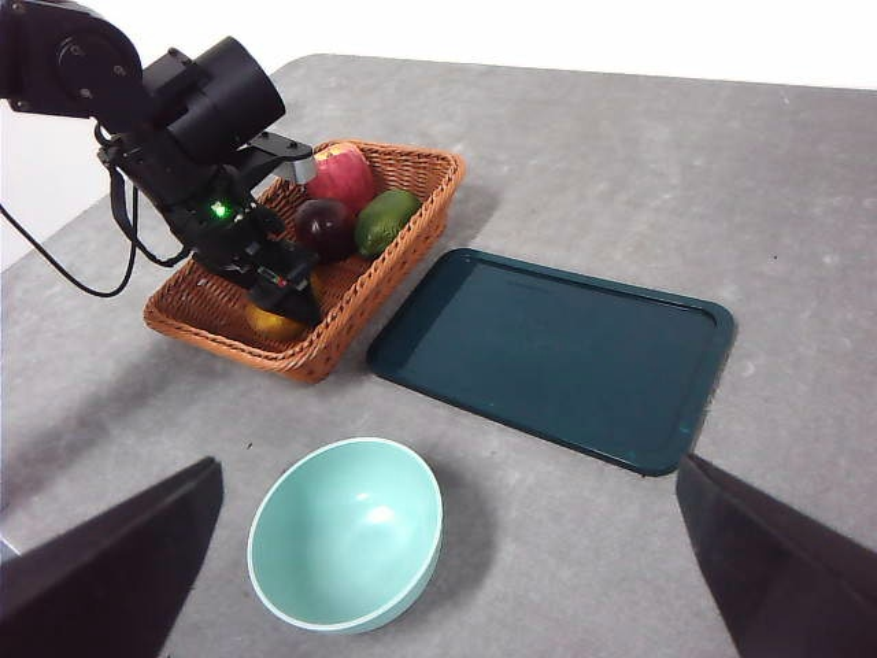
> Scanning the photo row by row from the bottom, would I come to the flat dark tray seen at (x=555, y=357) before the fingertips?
no
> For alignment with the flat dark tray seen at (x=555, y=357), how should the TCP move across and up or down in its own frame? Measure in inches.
right: 3.3 inches; down: 5.0 inches
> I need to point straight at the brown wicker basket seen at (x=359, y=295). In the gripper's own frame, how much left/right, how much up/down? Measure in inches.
left: 2.9 inches; down: 3.3 inches
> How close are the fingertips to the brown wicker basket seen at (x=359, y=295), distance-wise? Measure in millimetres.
387 millimetres
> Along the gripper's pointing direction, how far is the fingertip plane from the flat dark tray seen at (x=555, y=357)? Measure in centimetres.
34.1 centimetres
